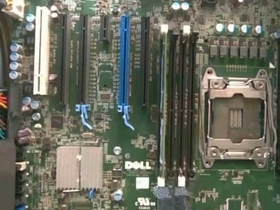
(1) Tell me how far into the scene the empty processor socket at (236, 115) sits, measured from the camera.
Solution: 28.1 centimeters
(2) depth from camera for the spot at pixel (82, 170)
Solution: 27.9 centimeters
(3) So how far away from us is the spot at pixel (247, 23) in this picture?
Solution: 28.1 centimeters
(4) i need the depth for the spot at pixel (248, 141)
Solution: 27.9 centimeters
